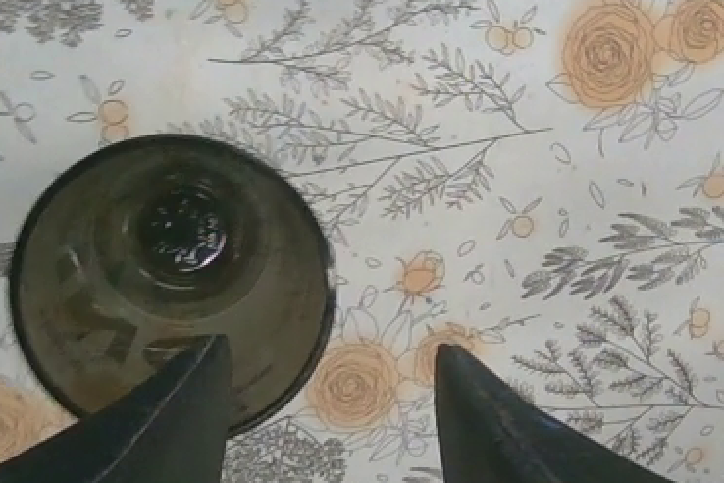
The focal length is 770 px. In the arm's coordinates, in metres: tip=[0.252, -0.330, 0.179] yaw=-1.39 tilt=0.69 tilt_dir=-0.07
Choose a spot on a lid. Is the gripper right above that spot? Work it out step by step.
Lid: at (165, 242)
Going straight down, the gripper lands at: (251, 233)
Gap right in the picture ~ -0.032 m
Gap up in the picture ~ -0.004 m
Picture right, in the arm's axes = (cos(yaw), sin(yaw)) = (cos(-1.39), sin(-1.39)) = (0.180, -0.984)
Picture up, in the arm's axes = (-sin(yaw), cos(yaw)) = (0.984, 0.180)
Move = gap right * picture right + gap up * picture up = -0.032 * (0.180, -0.984) + (-0.004) * (0.984, 0.180) = (-0.010, 0.031) m
Goal = tip + move = (0.252, -0.330) + (-0.010, 0.031) = (0.242, -0.299) m
Length of the move = sqrt((-0.010)**2 + 0.031**2) = 0.033 m
Lined up (within 0.02 m)? 0.033 >= 0.02, so no
